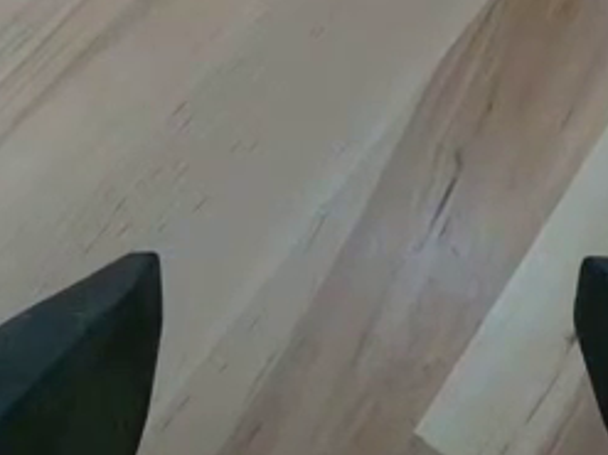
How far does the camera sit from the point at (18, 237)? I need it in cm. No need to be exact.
The depth is 18 centimeters.
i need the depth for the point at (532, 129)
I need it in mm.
Its depth is about 199 millimeters.
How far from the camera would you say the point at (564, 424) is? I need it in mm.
About 180 millimeters from the camera.
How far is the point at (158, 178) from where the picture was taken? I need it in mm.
The camera is 184 millimeters from the point at (158, 178).
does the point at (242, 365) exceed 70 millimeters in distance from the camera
Yes
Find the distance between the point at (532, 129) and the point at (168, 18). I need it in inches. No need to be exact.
They're about 4 inches apart.
